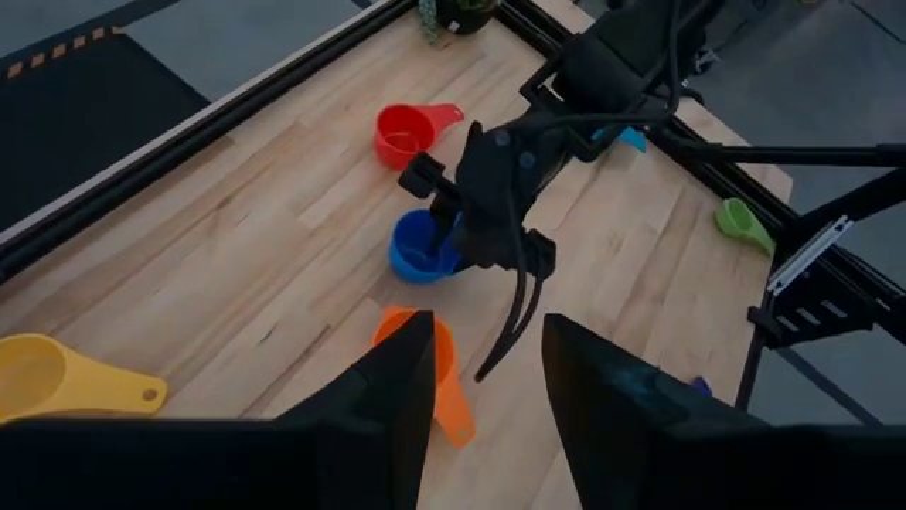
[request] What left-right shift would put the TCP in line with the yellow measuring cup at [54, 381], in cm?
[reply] left by 33.4 cm
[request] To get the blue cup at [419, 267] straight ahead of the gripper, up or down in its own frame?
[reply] down
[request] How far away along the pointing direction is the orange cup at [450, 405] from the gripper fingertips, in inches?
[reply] approximately 10.7 in
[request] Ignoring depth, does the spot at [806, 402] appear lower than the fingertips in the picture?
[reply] yes
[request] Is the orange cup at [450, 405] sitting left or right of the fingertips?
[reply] left
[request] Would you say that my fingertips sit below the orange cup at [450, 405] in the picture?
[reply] no
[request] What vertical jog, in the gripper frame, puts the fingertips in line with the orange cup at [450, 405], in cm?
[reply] down by 22.8 cm
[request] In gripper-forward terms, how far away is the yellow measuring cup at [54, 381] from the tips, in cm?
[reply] approximately 21.2 cm
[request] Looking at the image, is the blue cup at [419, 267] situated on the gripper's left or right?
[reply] left
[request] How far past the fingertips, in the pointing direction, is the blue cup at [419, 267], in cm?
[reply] approximately 38.7 cm
